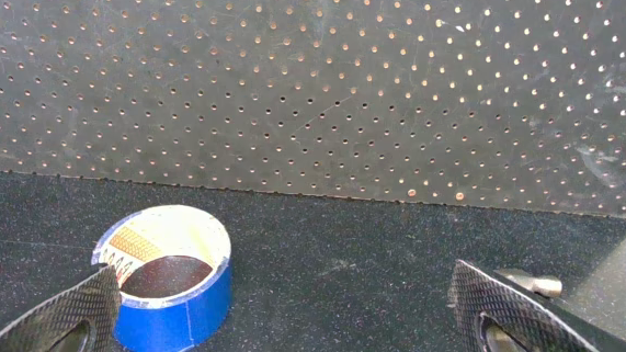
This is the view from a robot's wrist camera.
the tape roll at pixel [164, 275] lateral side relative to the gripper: left
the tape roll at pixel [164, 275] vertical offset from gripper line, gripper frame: down by 139 mm
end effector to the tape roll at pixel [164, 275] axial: 127 mm
